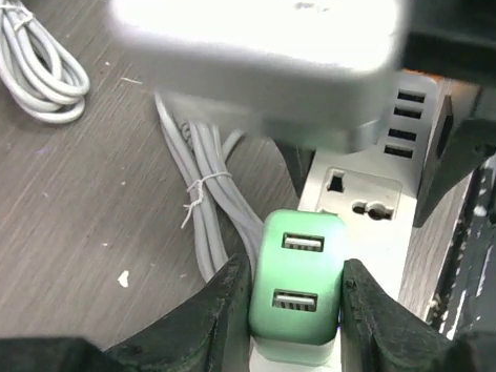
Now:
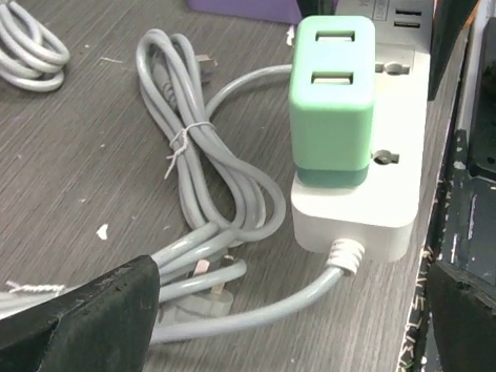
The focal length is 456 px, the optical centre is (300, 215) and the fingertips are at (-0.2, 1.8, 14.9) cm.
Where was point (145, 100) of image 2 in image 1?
[164, 134]
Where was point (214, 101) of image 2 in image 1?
[231, 139]
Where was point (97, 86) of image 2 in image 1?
[117, 113]
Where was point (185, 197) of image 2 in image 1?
[200, 249]
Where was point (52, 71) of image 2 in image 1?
[71, 103]
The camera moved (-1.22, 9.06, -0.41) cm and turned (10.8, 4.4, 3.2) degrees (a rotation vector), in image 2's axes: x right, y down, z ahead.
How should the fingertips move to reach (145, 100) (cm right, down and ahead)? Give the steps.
Match in image 1: (164, 134)
Lens distortion: small
With the camera's turn undone = (164, 134) rotated by (-10.8, -4.4, -3.2) degrees = (125, 229)
Shift in y = 229 - 100 = 129 px
Pixels from centre = 229 - 215 = 14 px
Depth = (focal length * move down - pixels from centre * move ahead) / shift = (456 * 9.06 - 14 * (-0.41)) / 129 = (4131.36 - (-5.74)) / 129 = 4137.1 / 129 = 32.1 cm
Right of the camera = (x - centre x) * depth / focal length = (145 - 300) * 32.1 / 456 = -10.9 cm
Down from the camera = (y - centre y) * depth / focal length = (100 - 215) * 32.1 / 456 = -8.1 cm
From the fingertips = (right, down, depth) - fingertips = (-10.9, -8.1, 32.1) - (-0.2, 1.8, 14.9) = (-10.7, -9.9, 17.2) cm
Would closing now pinch that exact spot? no
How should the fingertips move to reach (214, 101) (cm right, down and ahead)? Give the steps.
Match in image 1: (231, 139)
Lens distortion: small
With the camera's turn undone = (231, 139) rotated by (-10.8, -4.4, -3.2) degrees = (194, 230)
Shift in y = 230 - 101 = 129 px
Pixels from centre = 230 - 215 = 15 px
Depth = (focal length * move down - pixels from centre * move ahead) / shift = (456 * 9.06 - 15 * (-0.41)) / 129 = (4131.36 - (-6.15)) / 129 = 4137.51 / 129 = 32.1 cm
Right of the camera = (x - centre x) * depth / focal length = (214 - 300) * 32.1 / 456 = -6.1 cm
Down from the camera = (y - centre y) * depth / focal length = (101 - 215) * 32.1 / 456 = -8.0 cm
From the fingertips = (right, down, depth) - fingertips = (-6.1, -8.0, 32.1) - (-0.2, 1.8, 14.9) = (-5.9, -9.8, 17.2) cm
Would closing now pinch that exact spot? no
